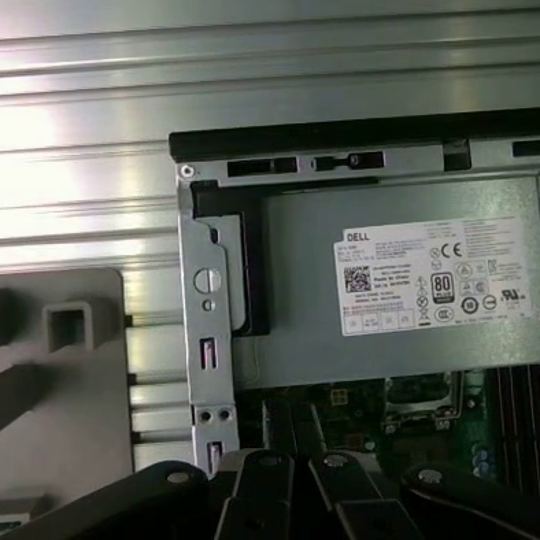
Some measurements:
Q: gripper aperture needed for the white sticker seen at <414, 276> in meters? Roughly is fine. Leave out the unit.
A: 0.04
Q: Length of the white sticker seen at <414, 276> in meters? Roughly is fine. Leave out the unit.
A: 0.08
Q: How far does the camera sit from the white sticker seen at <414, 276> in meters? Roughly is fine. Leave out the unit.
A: 0.22
